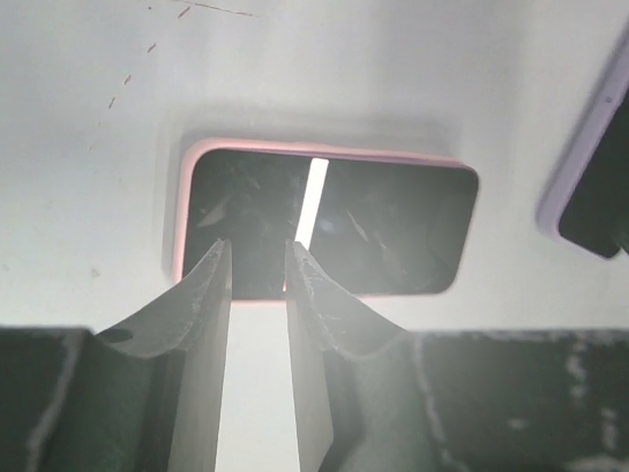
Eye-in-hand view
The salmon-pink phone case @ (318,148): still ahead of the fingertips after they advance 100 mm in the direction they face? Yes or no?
No.
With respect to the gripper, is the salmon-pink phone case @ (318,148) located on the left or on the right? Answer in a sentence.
In this image, the salmon-pink phone case @ (318,148) sits on the gripper's right.
